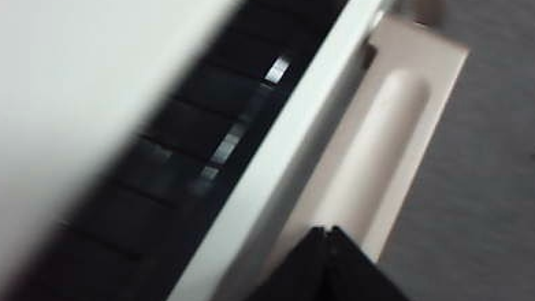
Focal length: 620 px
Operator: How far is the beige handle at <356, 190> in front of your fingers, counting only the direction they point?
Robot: 3.5 cm
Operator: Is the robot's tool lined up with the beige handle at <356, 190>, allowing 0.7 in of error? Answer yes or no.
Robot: yes
